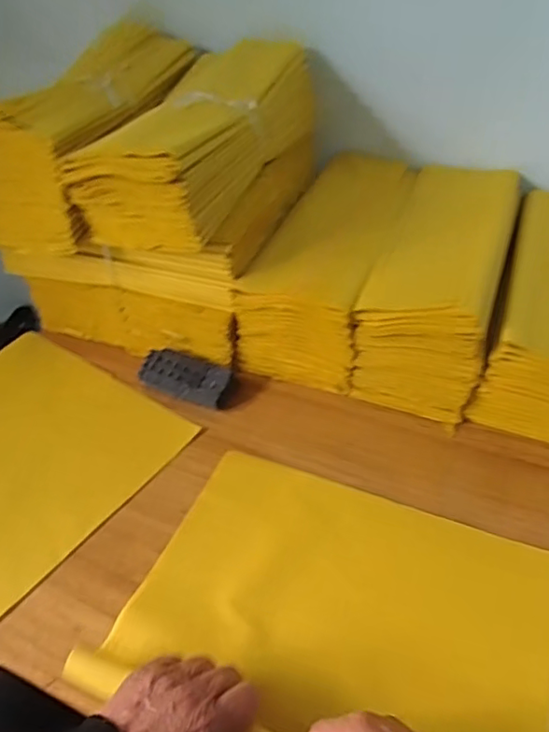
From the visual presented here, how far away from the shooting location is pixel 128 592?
1.599 feet

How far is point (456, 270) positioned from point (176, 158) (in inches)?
11.14

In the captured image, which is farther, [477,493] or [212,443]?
[212,443]

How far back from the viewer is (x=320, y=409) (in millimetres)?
634

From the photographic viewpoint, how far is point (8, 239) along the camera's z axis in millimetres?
636

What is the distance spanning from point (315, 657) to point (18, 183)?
1.729 ft

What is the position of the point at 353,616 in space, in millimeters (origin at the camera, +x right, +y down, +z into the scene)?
(64, 204, 469)

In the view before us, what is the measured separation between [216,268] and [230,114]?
6.18 inches

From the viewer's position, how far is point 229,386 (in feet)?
2.13

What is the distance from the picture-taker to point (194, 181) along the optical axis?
1.738 ft

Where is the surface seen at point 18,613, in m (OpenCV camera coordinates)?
(-0.213, 0.206, 0.479)

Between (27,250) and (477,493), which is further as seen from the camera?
(27,250)

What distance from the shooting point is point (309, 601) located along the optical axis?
47.5 cm

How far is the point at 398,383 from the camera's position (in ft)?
1.97

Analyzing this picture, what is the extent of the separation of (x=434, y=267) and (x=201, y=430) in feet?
0.97

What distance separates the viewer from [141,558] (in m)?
0.51

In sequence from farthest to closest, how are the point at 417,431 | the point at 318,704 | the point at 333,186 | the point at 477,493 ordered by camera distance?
1. the point at 333,186
2. the point at 417,431
3. the point at 477,493
4. the point at 318,704

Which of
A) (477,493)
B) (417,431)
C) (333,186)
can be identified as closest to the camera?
(477,493)

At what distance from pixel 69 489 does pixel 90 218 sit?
0.28m

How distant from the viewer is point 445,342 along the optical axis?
54.6 cm

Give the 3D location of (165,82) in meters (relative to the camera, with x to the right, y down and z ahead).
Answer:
(-0.127, -0.332, 0.675)

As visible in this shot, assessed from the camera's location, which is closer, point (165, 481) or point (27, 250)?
point (165, 481)

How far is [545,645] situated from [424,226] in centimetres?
42.9
